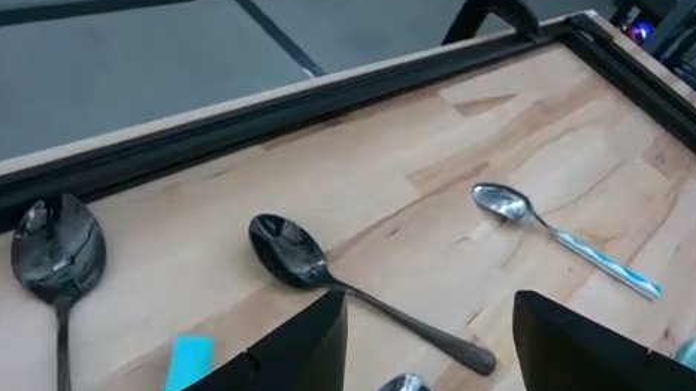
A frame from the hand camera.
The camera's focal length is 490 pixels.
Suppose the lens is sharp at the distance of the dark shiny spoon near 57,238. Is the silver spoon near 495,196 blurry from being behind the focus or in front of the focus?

behind the focus

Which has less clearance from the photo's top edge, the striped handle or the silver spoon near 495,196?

the silver spoon

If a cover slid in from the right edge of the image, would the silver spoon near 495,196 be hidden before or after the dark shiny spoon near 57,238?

before

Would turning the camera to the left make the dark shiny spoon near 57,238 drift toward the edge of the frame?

no

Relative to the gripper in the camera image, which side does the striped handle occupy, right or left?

right

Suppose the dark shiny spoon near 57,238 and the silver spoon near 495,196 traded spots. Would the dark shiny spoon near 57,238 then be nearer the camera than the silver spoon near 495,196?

no

